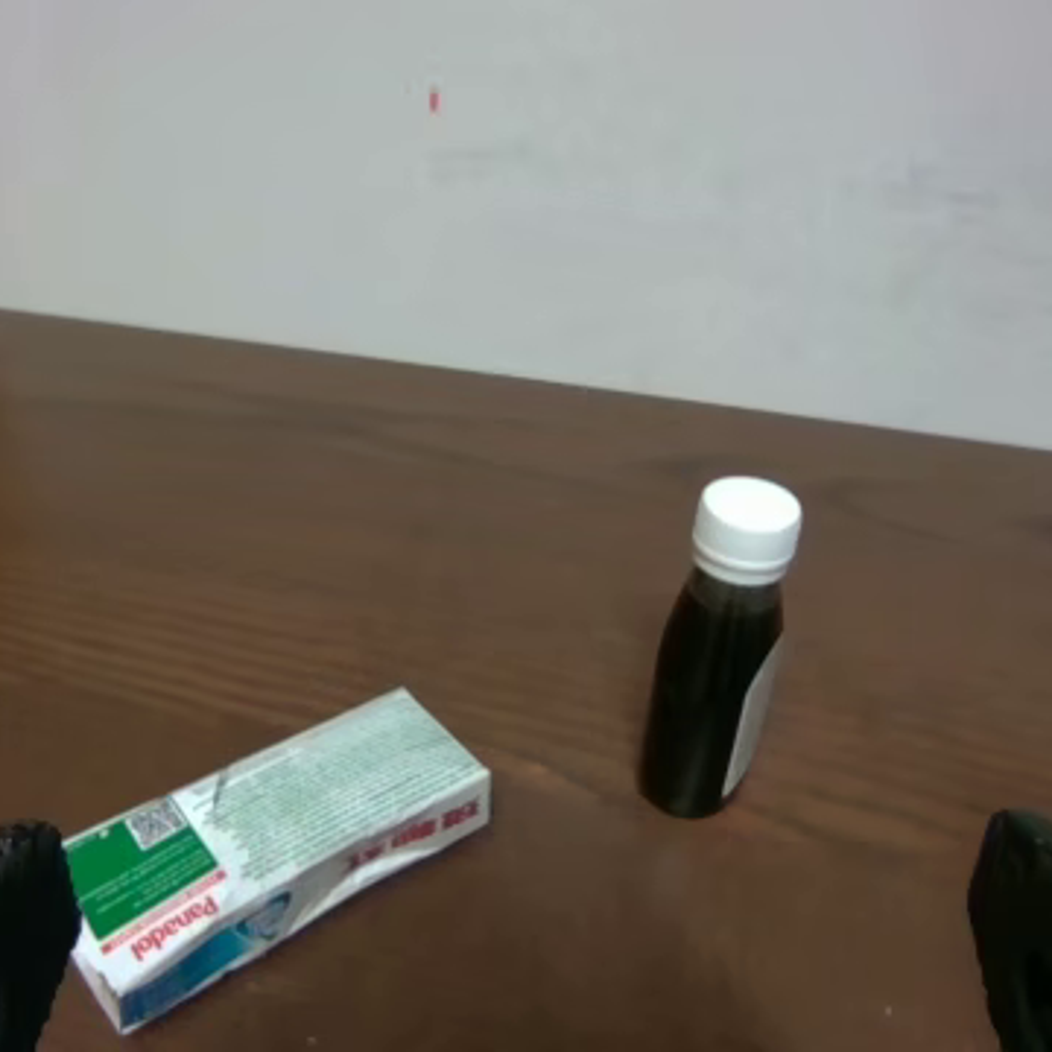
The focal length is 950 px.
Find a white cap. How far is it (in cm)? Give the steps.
Position in the image: (746, 527)
Endpoints: (746, 477), (746, 582)
Size in pixels = 582 - 477 = 105 px
True size ≈ 3.1 cm
Distance = focal length × true size / size in pixels = 950 × 3.1 / 105 = 28.0 cm
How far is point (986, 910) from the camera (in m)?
0.09
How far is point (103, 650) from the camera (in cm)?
37.8
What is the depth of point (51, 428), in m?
0.54
